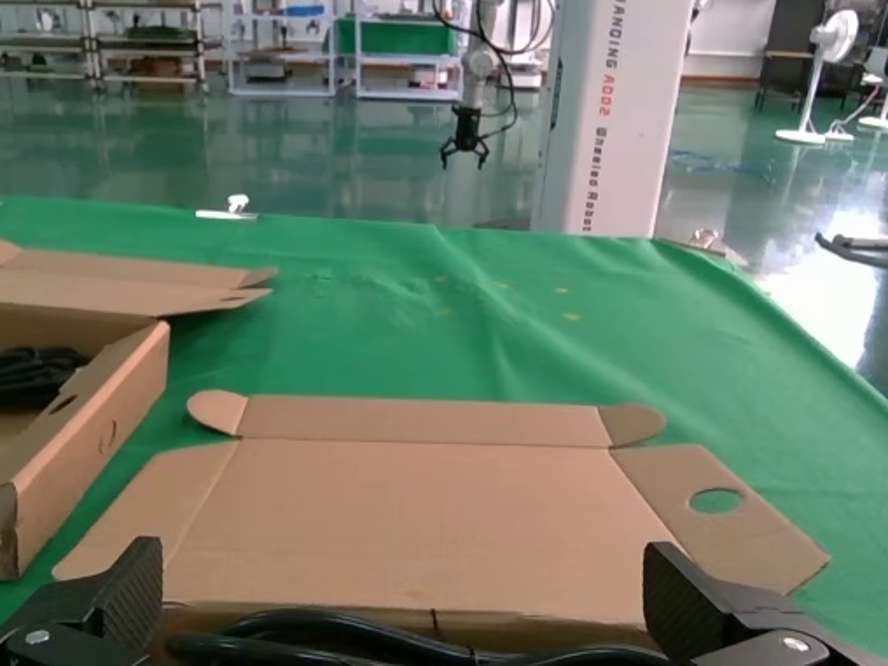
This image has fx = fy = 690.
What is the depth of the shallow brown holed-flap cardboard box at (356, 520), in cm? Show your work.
Real span: about 33.5 cm
Opposite edges: (109, 512), (804, 535)
Span in pixels = sqrt((804 - 109)^2 + (535 - 512)^2) = 695 px
Distance = focal length * real span / span in pixels = 690 * 33.5 / 695 = 33.3 cm
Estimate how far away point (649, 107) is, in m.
1.466
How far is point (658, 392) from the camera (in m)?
0.471
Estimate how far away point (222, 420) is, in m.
0.420
